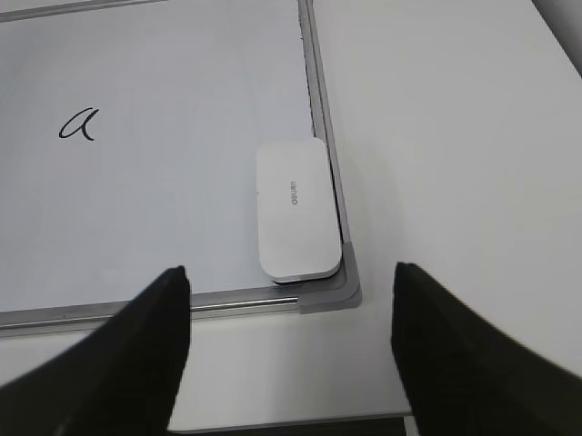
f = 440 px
If the hand keeps moving straight where it points, how far until the fingertips are level with the white eraser at (296, 207)? Answer: roughly 22.1 centimetres
Quick one: lateral offset from the jaws to the white eraser at (296, 207)? Answer: 1.0 centimetres to the right
